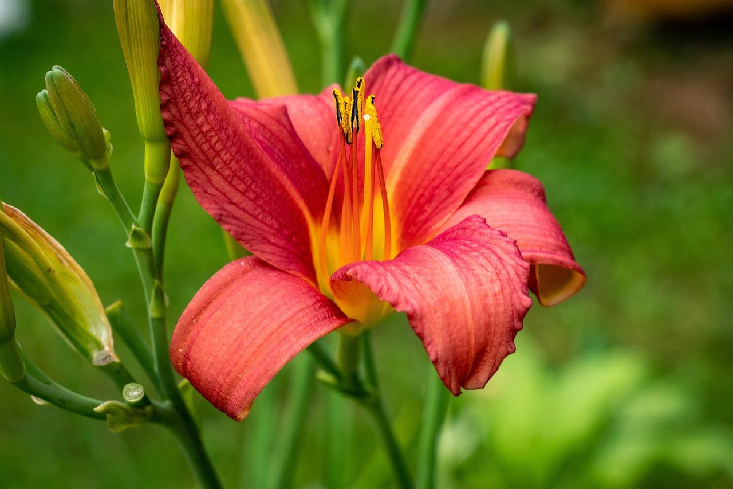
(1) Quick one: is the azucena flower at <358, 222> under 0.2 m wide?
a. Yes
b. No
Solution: a
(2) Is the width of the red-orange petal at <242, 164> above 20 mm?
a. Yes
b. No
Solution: a
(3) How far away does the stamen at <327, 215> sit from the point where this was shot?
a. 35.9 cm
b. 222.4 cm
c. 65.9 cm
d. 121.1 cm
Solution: a
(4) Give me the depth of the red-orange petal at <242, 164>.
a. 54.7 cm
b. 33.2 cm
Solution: b
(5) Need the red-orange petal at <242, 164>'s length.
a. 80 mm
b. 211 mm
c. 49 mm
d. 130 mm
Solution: a
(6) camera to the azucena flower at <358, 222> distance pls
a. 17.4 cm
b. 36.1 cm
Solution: b
